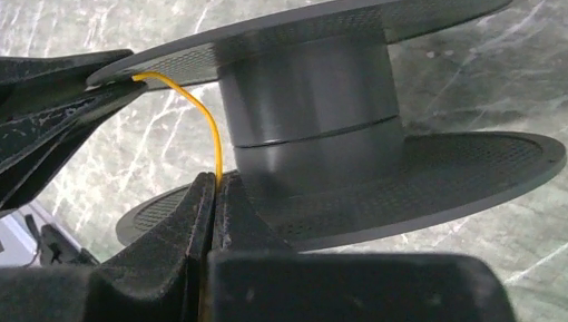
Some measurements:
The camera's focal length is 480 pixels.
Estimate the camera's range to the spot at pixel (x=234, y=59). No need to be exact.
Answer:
20 centimetres
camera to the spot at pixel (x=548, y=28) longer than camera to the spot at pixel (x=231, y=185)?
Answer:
Yes
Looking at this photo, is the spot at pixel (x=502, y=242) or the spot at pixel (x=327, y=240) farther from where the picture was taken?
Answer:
The spot at pixel (x=502, y=242)
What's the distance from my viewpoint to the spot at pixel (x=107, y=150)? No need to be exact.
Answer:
52 centimetres
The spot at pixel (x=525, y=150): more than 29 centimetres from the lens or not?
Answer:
No
